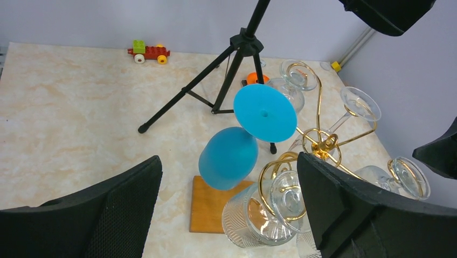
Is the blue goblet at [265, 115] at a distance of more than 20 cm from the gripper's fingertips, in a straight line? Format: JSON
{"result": false}
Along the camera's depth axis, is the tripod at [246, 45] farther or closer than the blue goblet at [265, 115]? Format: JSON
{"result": "farther"}
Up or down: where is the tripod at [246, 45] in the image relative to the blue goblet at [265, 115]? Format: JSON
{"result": "up"}
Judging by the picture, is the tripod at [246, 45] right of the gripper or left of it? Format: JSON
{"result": "right"}
